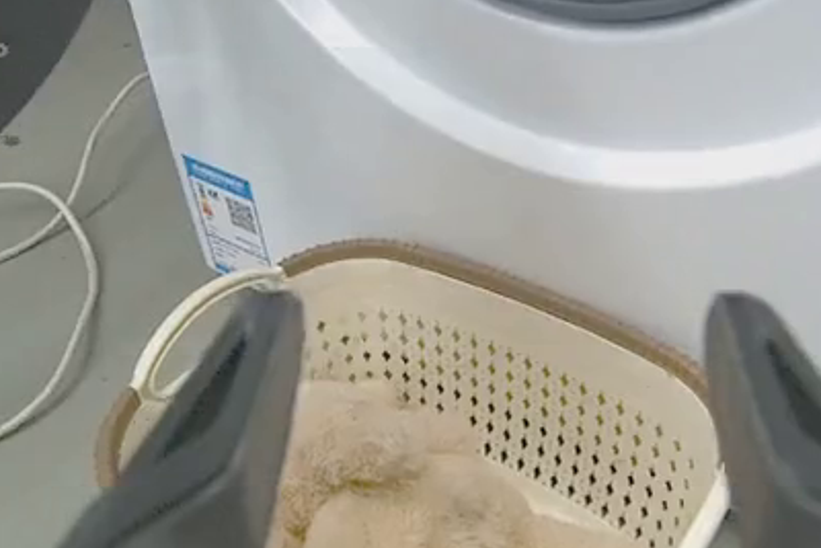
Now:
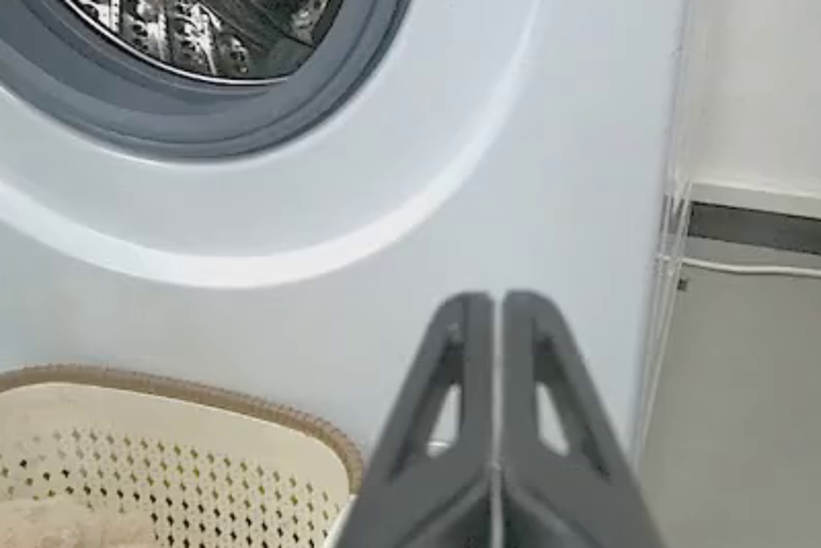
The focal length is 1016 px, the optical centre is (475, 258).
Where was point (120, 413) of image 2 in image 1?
[452, 305]
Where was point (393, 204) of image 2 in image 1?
out of view
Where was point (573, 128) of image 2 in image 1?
out of view
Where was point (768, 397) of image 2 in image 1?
out of view
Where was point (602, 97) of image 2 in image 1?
out of view
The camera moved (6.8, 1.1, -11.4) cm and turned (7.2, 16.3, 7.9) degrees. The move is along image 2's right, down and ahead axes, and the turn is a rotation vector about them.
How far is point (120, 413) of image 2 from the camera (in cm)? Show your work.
Match in image 1: (452, 305)
Lens distortion: small
Without the rotation = (452, 305) rotated by (-7.2, -16.3, -7.9) degrees = (167, 464)
Shift in y = 464 − 413 = 51 px
Pixels from centre = 464 − 258 = 206 px
Depth = (focal length × move down − pixels from centre × move ahead) / shift = (1016 × 1.1 − 206 × (-11.4)) / 51 = (1117.6 − (-2348.4)) / 51 = 3466 / 51 = 68.0 cm
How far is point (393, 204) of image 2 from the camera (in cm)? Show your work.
Match in image 1: out of view, so can't triangulate
Depth ≈ 57.4 cm
